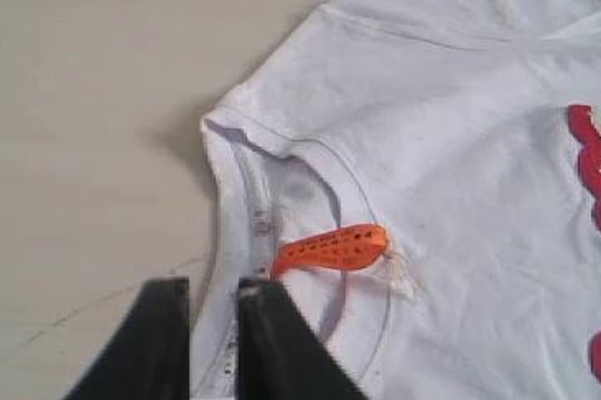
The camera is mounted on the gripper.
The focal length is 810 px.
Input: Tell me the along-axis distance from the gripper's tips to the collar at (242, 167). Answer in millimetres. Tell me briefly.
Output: Approximately 280 mm.
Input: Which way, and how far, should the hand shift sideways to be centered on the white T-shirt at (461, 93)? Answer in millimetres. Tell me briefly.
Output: Close to 145 mm right.
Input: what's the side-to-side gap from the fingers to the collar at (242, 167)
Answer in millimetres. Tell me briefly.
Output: Just about 15 mm right.
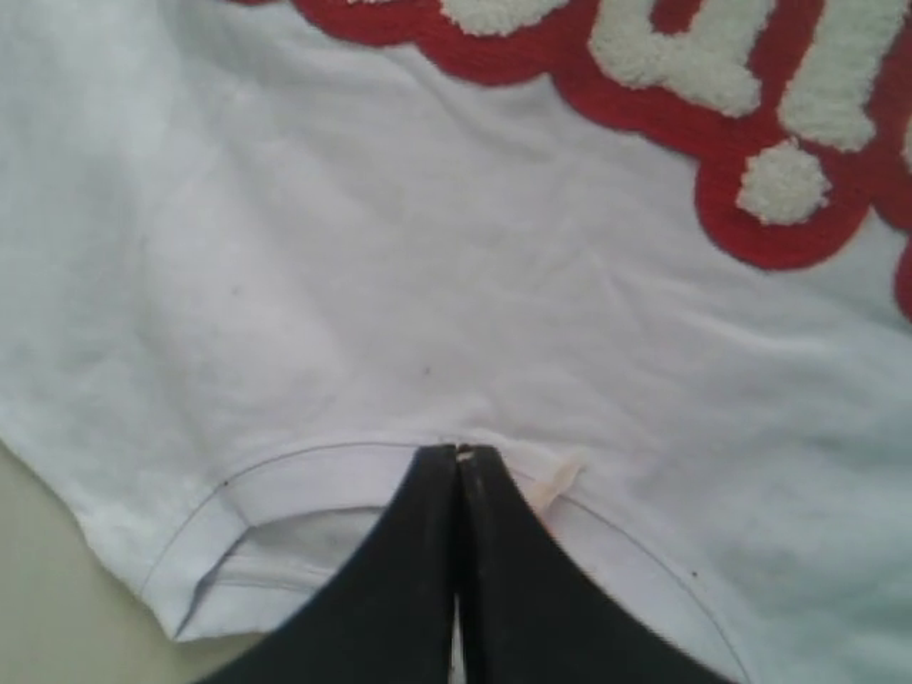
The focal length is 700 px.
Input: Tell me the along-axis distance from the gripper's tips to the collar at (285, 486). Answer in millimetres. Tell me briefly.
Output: Approximately 86 mm.
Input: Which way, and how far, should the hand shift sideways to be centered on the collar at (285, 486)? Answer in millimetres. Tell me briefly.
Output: Close to 54 mm left.
